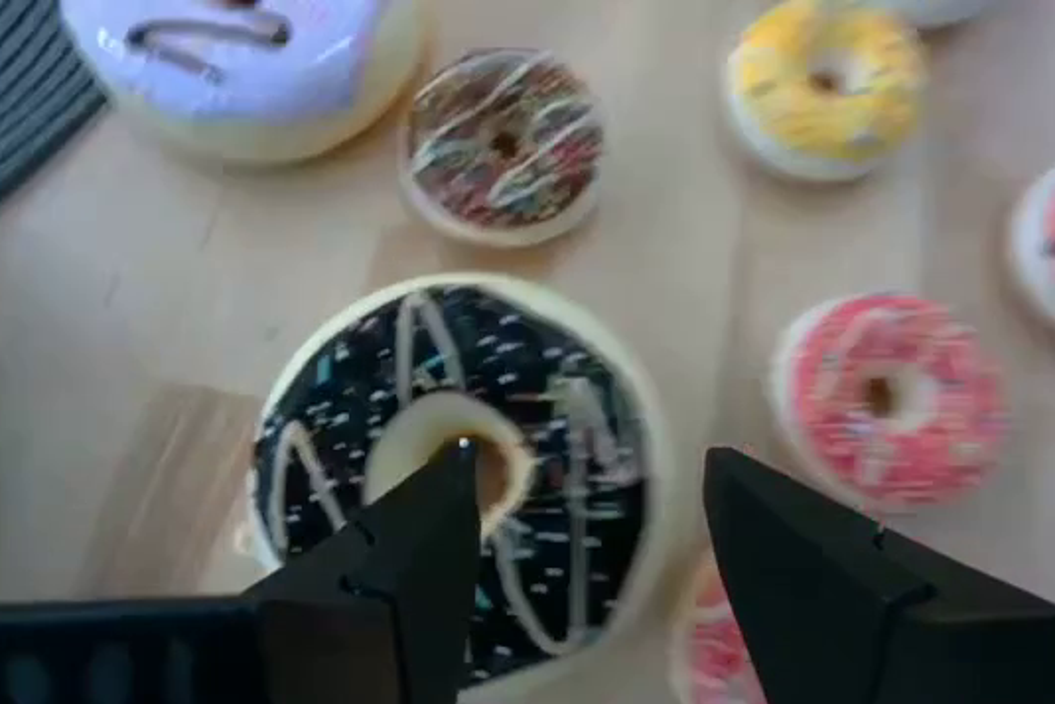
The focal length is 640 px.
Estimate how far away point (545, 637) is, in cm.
10.7
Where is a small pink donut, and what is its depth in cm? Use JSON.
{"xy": [886, 397], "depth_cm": 14.1}
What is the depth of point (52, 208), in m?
0.15
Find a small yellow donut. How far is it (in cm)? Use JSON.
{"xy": [825, 66], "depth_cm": 15.8}
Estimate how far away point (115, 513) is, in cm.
13.8
